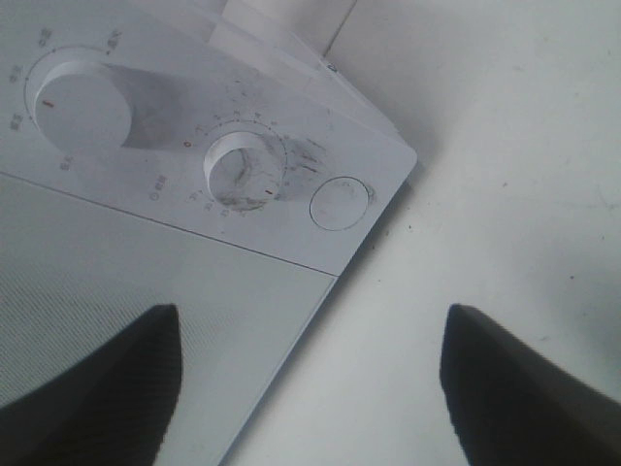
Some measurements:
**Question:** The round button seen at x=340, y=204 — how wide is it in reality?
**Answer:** 3.5cm

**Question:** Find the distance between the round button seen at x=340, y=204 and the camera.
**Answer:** 27.8cm

